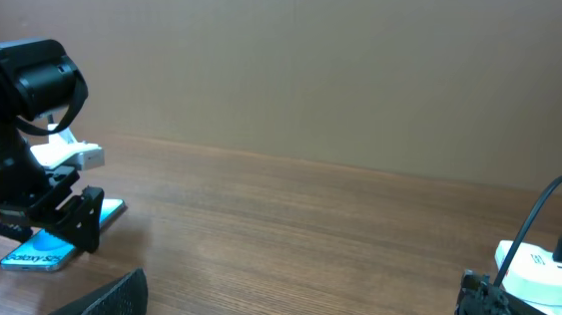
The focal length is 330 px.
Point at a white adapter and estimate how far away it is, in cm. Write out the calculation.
Pixel: (542, 281)
Endpoints: (540, 303), (558, 263)
Apparent size = sqrt((558 - 540)^2 + (303 - 263)^2) = 44 px
True size ≈ 4.1 cm
Distance from the camera = focal length * true size / apparent size = 330 * 4.1 / 44 = 30.7 cm
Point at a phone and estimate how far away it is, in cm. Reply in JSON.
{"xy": [45, 252], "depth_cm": 36.7}
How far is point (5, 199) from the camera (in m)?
0.307
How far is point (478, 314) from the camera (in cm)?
8.4
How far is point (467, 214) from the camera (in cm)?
48.3
